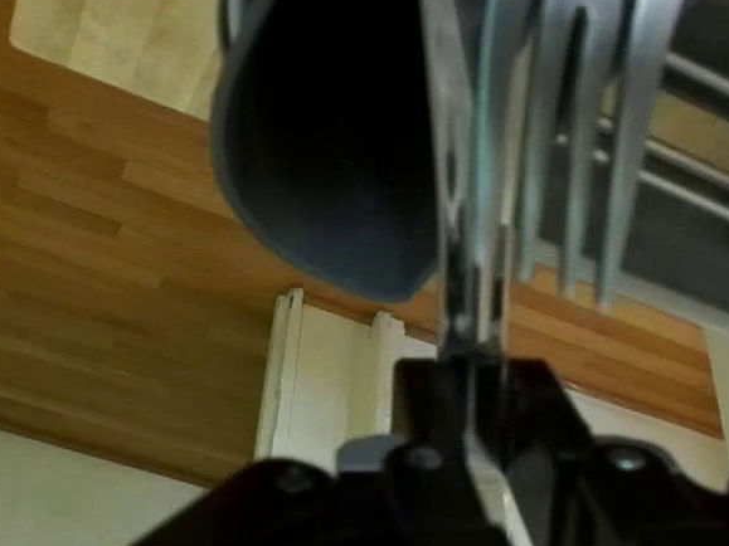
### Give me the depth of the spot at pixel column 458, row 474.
12.3 cm

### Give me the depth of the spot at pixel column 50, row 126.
164.5 cm

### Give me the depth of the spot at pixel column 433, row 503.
11.5 cm

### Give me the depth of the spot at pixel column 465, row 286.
15.5 cm

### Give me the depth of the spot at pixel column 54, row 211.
181.6 cm

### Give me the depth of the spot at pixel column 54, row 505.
246.7 cm

